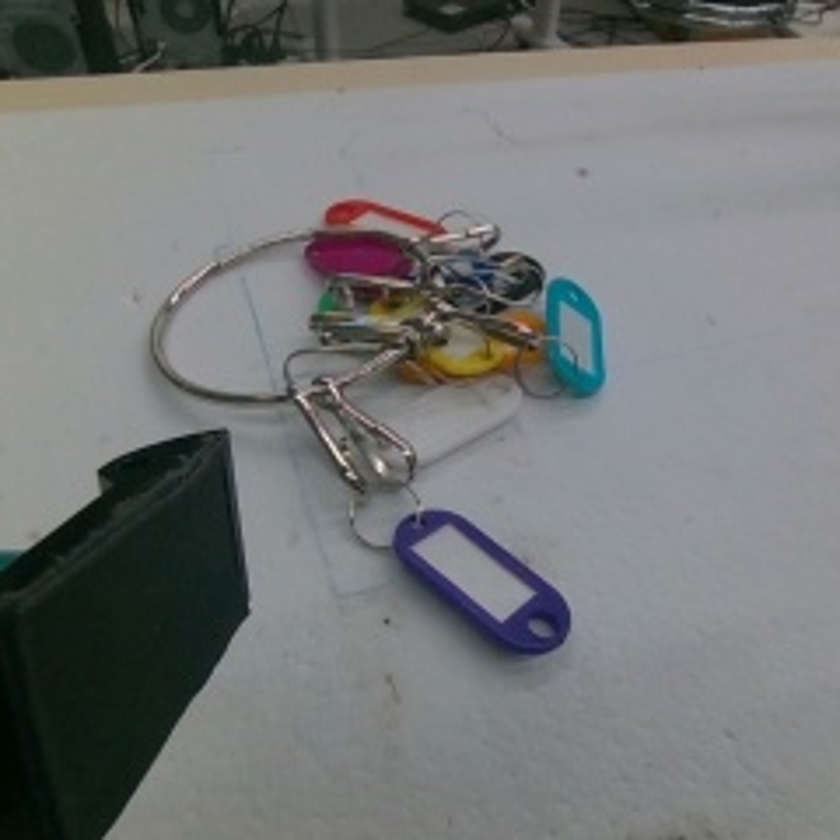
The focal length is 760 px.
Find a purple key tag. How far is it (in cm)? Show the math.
Location: (516, 607)
Edge pixels: (403, 518), (559, 643)
Apparent size = sqrt((559 - 403)^2 + (643 - 518)^2) = 200 px
Physical size: about 4.8 cm
Depth = focal length * physical size / apparent size = 760 * 4.8 / 200 = 18.2 cm
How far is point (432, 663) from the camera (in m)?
0.167
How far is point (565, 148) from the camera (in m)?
0.339
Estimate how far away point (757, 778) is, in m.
0.157
